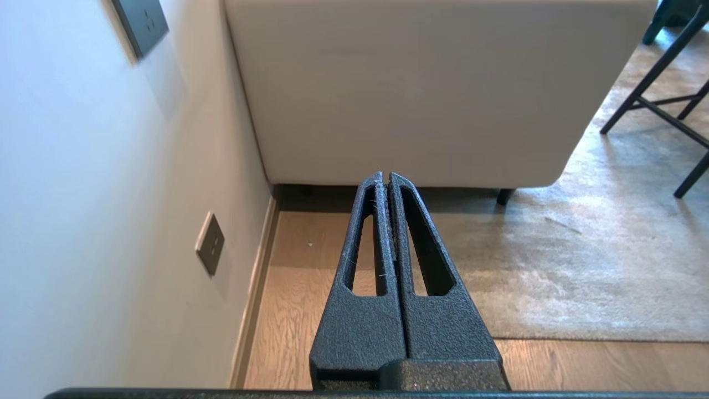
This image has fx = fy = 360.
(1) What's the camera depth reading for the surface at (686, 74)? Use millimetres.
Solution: I'd estimate 1794 mm.
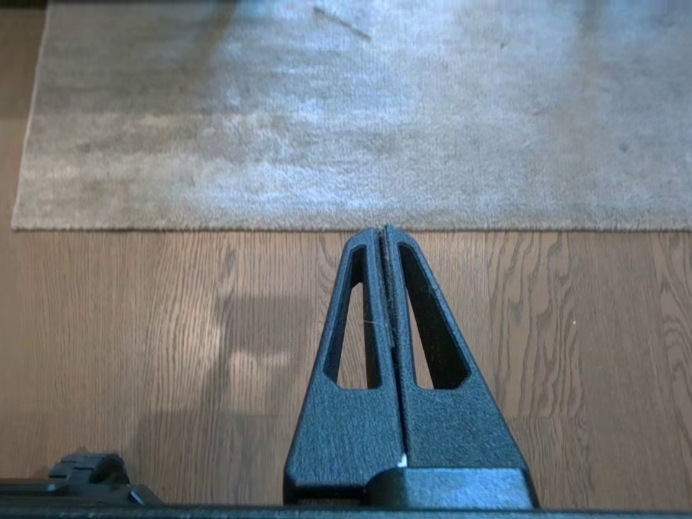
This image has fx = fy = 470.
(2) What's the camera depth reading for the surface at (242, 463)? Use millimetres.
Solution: I'd estimate 628 mm.
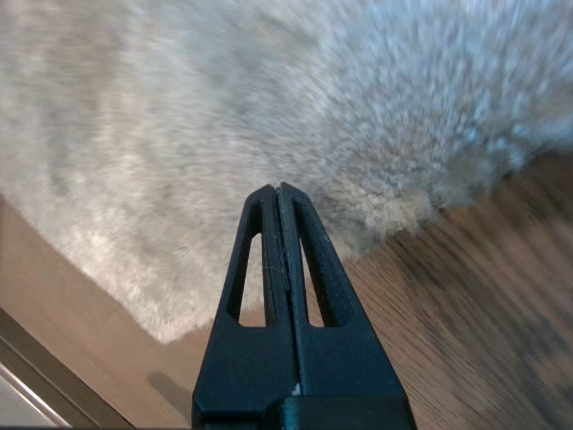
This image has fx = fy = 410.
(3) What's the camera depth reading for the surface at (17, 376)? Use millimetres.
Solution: I'd estimate 582 mm.
